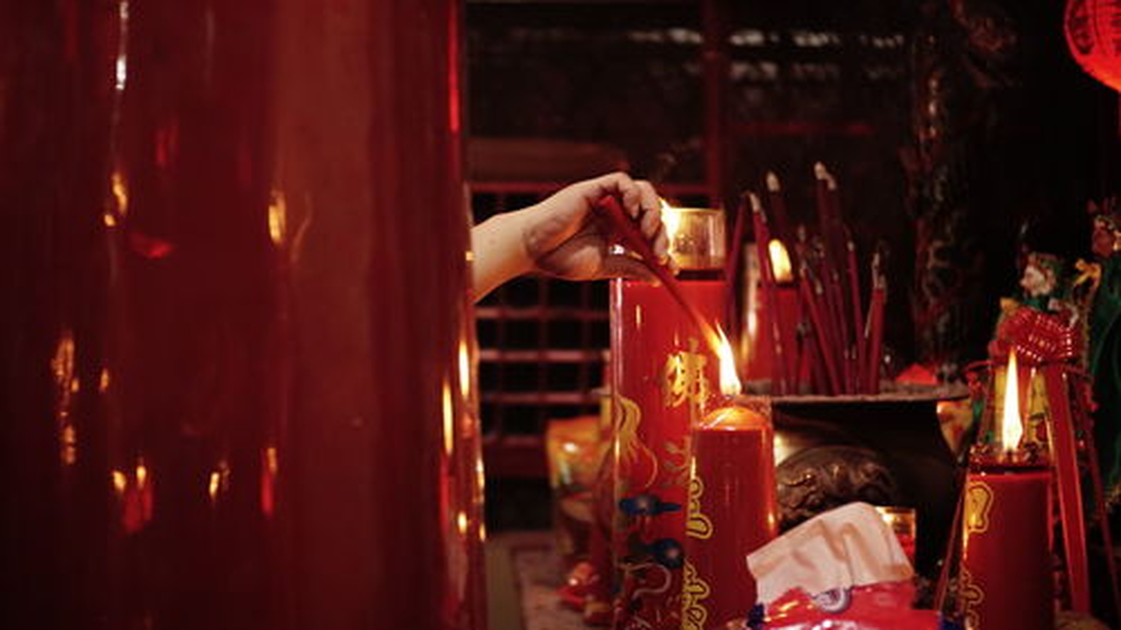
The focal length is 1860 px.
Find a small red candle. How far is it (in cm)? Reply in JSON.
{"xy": [727, 507], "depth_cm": 147.5}
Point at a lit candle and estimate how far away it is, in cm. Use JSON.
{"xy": [660, 415], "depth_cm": 165.2}
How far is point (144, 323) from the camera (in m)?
0.930
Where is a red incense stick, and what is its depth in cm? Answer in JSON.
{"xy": [855, 308], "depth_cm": 187.4}
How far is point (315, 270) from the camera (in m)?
0.940
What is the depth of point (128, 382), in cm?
93.0
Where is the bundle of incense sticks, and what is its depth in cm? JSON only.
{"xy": [821, 299], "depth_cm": 186.8}
